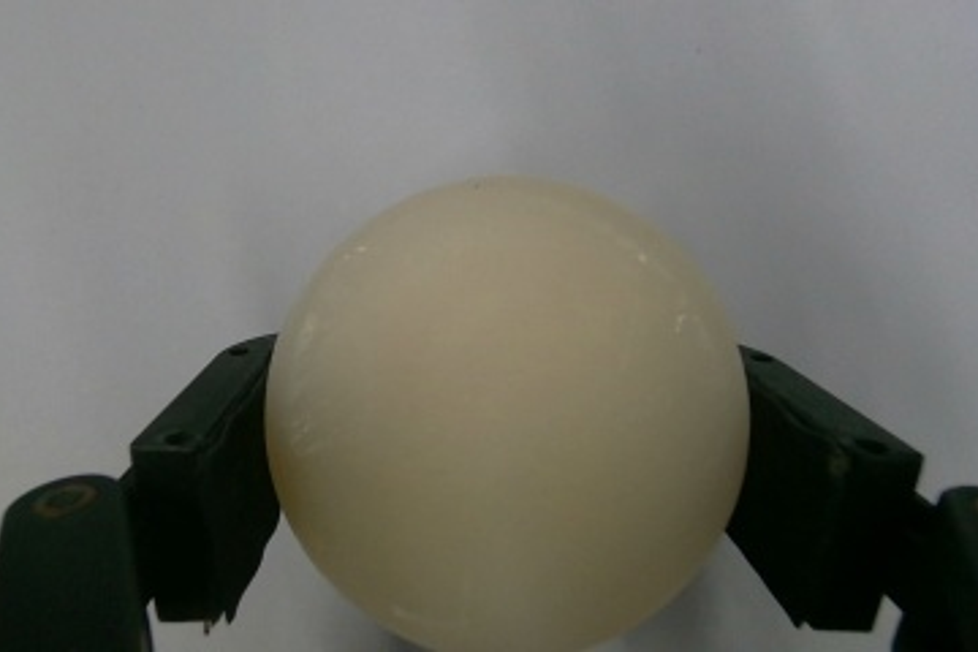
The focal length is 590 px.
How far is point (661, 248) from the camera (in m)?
0.078
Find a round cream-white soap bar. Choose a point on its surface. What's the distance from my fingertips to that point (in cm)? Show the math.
Where the fingertips would meet: pixel (477, 360), depth ~ 11.2 cm
Round cream-white soap bar: pixel (509, 392), depth ~ 7.1 cm
Ahead = object depth - fingertip depth = 7.1 - 11.2 = -4.1 cm
Right of the fingertips ~ 0.1 cm
Down from the fingertips ~ 0.2 cm
Total distance = sqrt(ahead**2 + right**2 + down**2) = sqrt((-4.1)**2 + 0.1**2 + 0.2**2) = 4.1 cm
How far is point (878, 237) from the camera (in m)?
0.108
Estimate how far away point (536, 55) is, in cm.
11.4
